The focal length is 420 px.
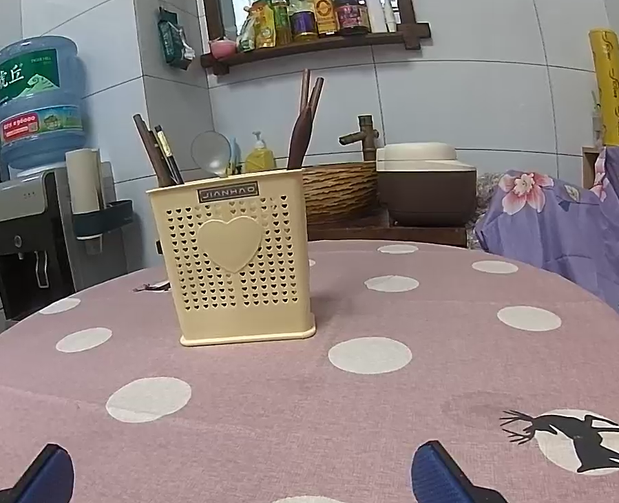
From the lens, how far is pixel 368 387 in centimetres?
29.9

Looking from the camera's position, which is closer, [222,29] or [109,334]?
[109,334]

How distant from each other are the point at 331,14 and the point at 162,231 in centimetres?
115.2

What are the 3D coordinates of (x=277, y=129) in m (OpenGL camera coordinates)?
(-0.101, 0.429, -1.436)

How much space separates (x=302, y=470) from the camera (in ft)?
0.701

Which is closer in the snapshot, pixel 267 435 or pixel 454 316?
pixel 267 435

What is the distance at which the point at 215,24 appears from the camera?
1370mm

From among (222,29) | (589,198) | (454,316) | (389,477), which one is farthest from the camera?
(222,29)

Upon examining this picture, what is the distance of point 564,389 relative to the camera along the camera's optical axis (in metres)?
0.265

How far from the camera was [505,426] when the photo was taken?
23.3cm

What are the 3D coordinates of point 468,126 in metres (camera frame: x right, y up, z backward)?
(0.527, 0.423, -1.288)

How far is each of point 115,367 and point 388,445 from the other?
0.871 ft

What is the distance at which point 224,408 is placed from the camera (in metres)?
0.281

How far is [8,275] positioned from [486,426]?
1.255 metres

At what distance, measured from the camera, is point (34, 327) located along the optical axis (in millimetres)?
494

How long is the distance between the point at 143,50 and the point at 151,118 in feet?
0.716

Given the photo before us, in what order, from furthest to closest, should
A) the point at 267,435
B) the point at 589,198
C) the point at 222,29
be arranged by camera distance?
1. the point at 222,29
2. the point at 589,198
3. the point at 267,435

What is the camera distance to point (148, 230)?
1.183 meters

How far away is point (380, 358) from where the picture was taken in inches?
13.52

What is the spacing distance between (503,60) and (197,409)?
1401mm

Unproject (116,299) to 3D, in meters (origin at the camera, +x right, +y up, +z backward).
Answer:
(-0.287, -0.067, -0.586)

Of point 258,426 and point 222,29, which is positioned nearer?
point 258,426

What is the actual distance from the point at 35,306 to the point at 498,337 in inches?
46.97
